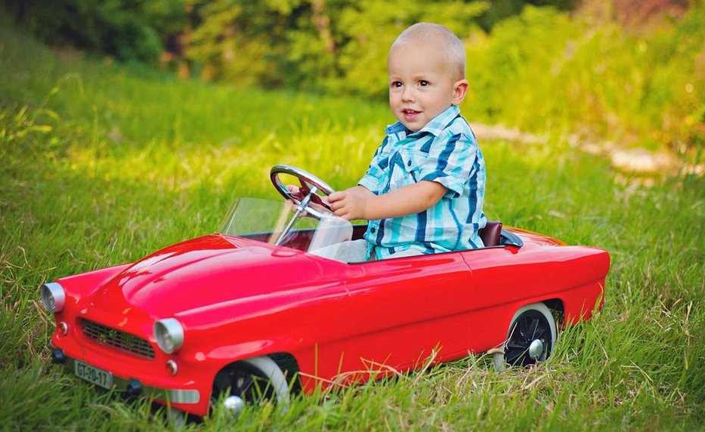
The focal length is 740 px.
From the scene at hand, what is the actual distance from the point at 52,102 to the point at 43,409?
4711 mm

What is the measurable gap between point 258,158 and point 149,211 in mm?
1552

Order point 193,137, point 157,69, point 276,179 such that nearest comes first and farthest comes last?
point 276,179 → point 193,137 → point 157,69

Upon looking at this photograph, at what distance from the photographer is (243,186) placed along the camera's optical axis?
16.4ft

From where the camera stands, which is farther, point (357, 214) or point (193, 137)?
point (193, 137)

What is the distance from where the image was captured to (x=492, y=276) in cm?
290

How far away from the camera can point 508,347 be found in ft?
10.2

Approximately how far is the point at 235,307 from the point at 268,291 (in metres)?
0.14

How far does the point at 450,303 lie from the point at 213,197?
2.32m

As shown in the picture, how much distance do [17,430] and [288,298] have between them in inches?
36.0

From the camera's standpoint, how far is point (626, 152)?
773 centimetres

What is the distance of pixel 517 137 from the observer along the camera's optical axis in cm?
821

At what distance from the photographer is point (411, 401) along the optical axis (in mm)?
2548

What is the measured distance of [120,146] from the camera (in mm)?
5737

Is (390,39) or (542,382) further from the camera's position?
(390,39)

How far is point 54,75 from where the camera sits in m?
8.04

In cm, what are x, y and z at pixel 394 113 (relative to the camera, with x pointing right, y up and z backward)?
(18, 43, -311)

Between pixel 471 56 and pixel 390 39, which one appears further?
pixel 390 39

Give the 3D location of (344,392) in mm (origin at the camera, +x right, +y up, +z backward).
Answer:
(-29, -609, -2540)

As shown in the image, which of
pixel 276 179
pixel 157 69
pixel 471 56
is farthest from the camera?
pixel 157 69

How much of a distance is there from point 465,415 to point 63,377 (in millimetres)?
1394

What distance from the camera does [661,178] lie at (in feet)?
20.5

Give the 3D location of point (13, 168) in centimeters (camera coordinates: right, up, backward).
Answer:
(-208, 30, -452)
